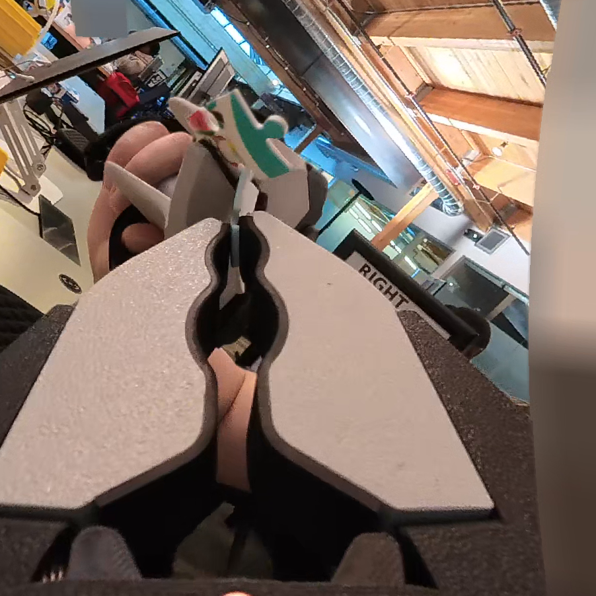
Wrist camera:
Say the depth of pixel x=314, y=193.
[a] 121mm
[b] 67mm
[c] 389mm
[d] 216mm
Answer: d
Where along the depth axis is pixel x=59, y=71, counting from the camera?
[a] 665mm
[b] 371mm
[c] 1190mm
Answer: a
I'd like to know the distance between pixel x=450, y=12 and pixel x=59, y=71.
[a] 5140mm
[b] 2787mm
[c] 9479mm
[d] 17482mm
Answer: a
